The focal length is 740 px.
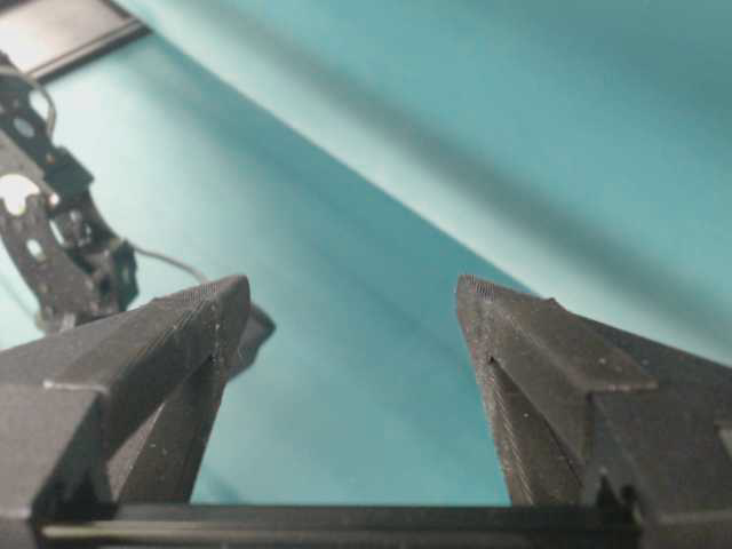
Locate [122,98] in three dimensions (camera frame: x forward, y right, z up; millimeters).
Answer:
(767, -246, 192)

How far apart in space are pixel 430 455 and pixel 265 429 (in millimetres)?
123

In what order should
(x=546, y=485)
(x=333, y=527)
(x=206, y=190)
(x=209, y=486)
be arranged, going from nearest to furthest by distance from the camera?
(x=333, y=527) < (x=546, y=485) < (x=209, y=486) < (x=206, y=190)

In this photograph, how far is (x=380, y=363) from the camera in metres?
0.60

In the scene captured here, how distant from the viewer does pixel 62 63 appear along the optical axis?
783 mm

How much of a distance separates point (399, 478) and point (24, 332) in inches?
11.76

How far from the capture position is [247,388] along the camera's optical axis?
56.4 cm

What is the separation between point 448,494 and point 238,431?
15.7 centimetres

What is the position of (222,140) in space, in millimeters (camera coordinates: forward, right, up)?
(750, -140, 146)

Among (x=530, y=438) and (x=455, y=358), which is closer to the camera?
(x=530, y=438)

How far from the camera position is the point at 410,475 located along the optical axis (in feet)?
1.76

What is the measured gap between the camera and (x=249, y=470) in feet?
1.70

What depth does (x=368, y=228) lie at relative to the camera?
0.70 metres

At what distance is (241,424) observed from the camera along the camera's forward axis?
0.54m

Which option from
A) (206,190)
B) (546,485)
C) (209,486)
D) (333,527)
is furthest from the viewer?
(206,190)

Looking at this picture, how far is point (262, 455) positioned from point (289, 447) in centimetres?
2.1

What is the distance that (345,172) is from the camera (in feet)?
2.45

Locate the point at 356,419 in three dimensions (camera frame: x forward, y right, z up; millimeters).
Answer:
(560, -4, -101)

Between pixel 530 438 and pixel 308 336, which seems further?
pixel 308 336

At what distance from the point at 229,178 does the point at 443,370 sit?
28.1 centimetres

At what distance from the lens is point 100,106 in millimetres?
753

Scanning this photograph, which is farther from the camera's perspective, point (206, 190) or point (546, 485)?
point (206, 190)
